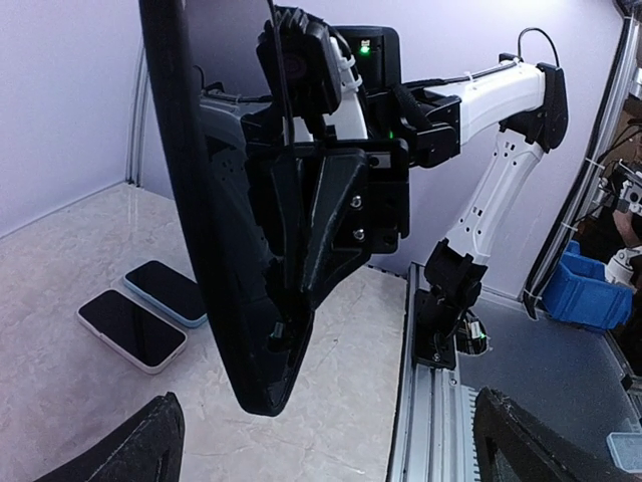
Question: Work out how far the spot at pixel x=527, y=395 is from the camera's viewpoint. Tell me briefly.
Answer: Estimated at 0.455 m.

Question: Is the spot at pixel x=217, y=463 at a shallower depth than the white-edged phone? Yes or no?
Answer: Yes.

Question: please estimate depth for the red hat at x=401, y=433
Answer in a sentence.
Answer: The camera can't see the red hat from here.

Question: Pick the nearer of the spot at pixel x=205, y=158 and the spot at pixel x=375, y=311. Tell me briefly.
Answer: the spot at pixel x=205, y=158

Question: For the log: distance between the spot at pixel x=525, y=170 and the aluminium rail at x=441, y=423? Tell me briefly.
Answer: ~0.351 m

